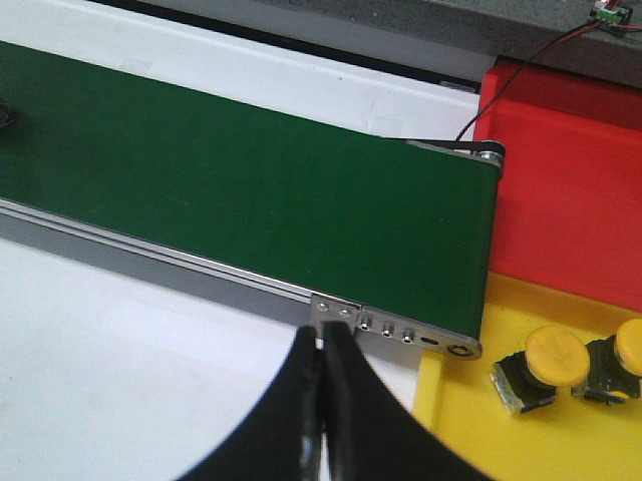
Can you tell me how I should move the hand, sideways, vertically and forward or back, to get to the yellow tray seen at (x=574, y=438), in millimetres?
right: 175 millimeters, down: 188 millimeters and forward: 178 millimeters
What distance lies between the yellow button seen at (x=558, y=360) and the tips of the gripper, in millimetres?
~239 millimeters
